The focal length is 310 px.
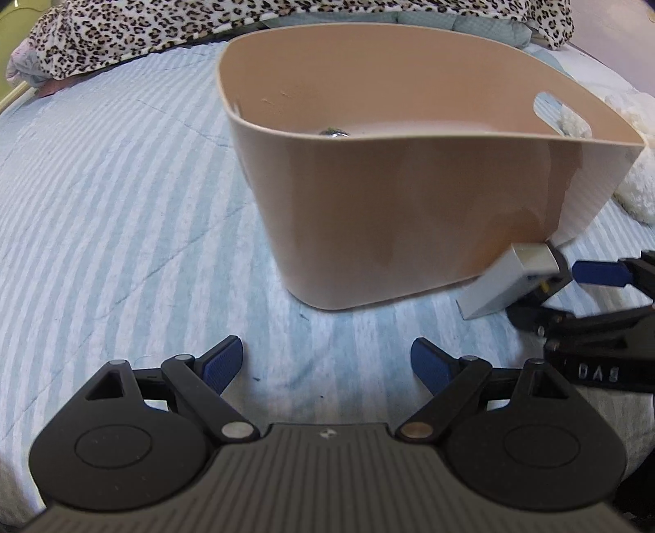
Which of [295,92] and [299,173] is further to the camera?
[295,92]

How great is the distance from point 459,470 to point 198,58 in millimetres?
623

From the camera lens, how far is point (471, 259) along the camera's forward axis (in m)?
0.14

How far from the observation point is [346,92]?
240mm

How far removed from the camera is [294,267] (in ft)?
0.44

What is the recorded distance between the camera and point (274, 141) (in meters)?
0.08

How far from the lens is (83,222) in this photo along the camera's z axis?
0.653ft

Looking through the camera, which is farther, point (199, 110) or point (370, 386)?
point (199, 110)

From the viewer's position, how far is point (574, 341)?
10.6 cm

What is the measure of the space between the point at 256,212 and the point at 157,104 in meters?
0.27

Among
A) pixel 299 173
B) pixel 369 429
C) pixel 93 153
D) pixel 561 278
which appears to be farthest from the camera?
pixel 93 153

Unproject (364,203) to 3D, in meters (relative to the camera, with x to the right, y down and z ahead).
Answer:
(0.011, -0.020, 0.096)

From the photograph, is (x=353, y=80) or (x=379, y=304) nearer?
(x=379, y=304)

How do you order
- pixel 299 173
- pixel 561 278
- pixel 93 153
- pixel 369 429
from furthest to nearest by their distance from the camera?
pixel 93 153, pixel 561 278, pixel 299 173, pixel 369 429

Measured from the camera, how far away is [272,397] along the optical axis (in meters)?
0.14

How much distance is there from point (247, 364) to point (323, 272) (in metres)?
0.07

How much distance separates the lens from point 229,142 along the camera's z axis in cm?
25.7

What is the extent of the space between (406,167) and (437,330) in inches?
4.31

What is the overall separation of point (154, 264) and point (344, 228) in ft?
0.47

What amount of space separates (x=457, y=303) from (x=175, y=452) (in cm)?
16.6

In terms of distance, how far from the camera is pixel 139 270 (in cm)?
17.6

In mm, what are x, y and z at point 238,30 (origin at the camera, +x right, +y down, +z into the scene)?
(-190, -497, 479)

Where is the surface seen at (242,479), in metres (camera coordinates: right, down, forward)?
(-0.016, 0.039, 0.045)
